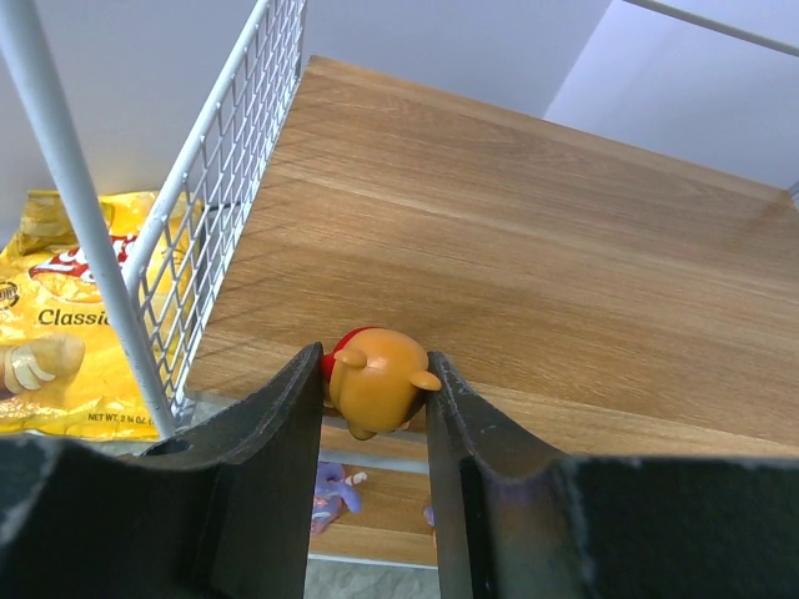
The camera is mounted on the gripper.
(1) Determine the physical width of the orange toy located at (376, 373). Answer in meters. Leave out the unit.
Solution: 0.027
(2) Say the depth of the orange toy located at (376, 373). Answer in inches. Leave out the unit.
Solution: 4.7
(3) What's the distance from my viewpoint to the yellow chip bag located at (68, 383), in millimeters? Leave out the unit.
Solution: 346
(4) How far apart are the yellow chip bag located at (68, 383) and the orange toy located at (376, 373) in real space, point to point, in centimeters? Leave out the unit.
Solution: 32.6
